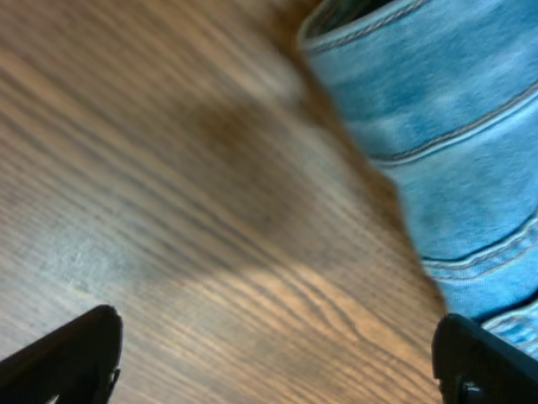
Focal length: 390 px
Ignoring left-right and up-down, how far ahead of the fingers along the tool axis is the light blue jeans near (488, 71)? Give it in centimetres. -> 2.3
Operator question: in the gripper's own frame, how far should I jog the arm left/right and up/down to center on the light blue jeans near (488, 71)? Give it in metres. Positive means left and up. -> [-0.050, 0.058]
